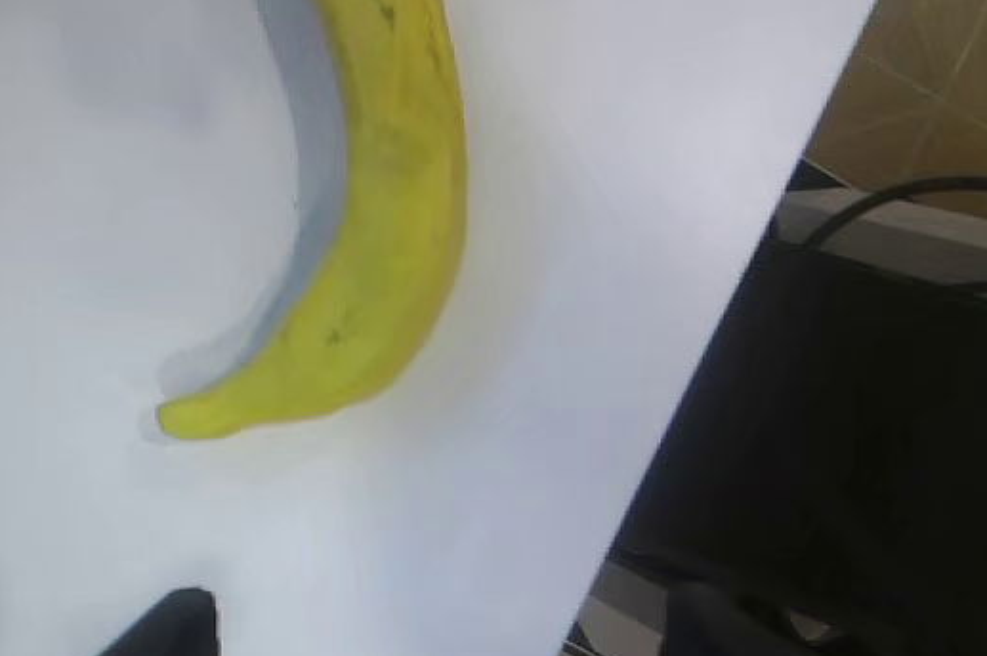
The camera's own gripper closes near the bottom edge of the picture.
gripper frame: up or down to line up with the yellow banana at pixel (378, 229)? up
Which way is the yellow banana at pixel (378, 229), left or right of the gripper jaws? left
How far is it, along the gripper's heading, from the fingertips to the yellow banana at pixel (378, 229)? around 14.6 centimeters
